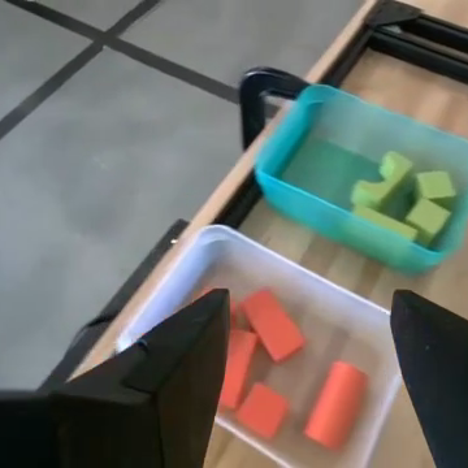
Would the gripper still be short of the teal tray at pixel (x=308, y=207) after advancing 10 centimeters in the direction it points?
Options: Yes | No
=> Yes
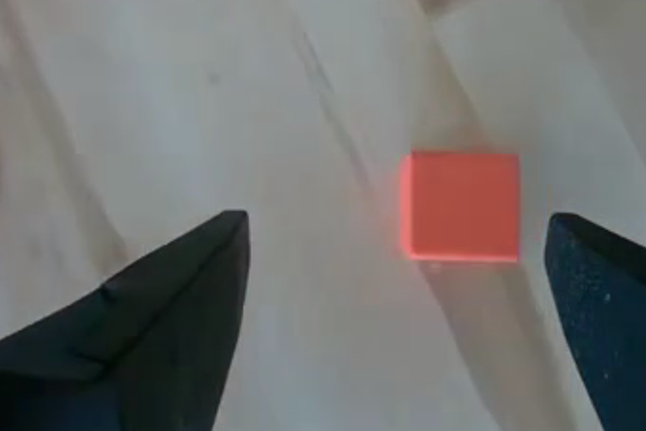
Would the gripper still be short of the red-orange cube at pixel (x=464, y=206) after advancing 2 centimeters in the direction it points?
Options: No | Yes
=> Yes
